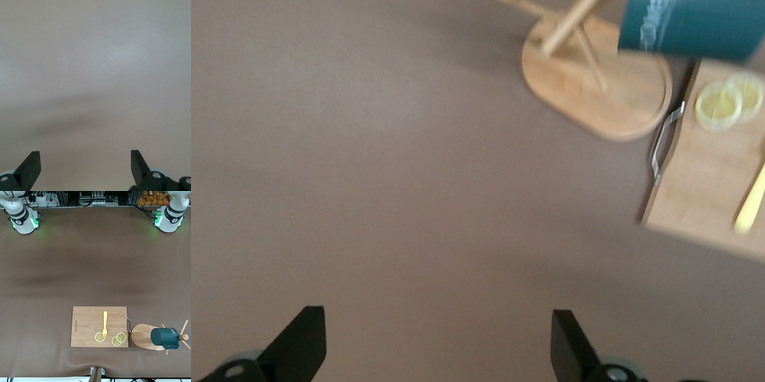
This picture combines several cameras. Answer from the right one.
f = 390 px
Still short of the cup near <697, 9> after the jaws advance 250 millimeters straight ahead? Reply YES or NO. NO
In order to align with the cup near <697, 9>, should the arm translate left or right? I'm going with right.
